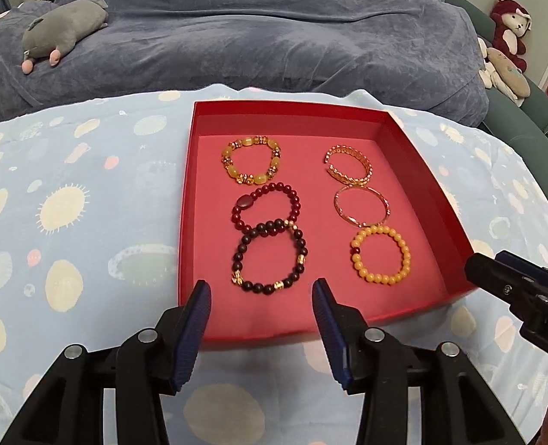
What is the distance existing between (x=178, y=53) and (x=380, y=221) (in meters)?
0.732

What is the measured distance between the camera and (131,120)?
30.0cm

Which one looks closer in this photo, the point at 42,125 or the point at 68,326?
the point at 68,326

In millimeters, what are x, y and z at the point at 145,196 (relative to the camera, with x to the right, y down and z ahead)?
(-123, -24, 232)

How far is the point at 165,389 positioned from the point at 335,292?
0.541 feet

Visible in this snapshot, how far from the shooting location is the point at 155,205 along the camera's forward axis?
22.8 centimetres

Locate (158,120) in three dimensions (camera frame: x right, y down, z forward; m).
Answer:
(-0.150, -0.133, 0.305)

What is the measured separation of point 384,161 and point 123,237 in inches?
12.02

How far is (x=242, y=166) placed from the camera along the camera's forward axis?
272mm

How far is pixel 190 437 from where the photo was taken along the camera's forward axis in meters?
0.127

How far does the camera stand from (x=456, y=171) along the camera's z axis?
1.114 ft

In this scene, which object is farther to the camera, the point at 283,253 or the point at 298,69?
the point at 298,69

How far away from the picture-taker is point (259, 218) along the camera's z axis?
0.779 feet

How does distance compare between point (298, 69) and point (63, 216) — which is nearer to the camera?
point (63, 216)

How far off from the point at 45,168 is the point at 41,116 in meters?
0.171

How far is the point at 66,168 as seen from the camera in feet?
0.786

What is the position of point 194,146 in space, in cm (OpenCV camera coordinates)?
(-7.9, -7.5, 24.8)

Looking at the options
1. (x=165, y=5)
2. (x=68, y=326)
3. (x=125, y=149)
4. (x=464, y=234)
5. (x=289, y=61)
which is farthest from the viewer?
(x=165, y=5)

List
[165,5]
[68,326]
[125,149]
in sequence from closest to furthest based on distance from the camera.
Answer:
1. [68,326]
2. [125,149]
3. [165,5]

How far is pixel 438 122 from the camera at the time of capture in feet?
1.397

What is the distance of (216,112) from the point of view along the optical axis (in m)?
0.270

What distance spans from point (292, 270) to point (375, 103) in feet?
1.029

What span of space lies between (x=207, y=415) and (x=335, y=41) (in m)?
1.018
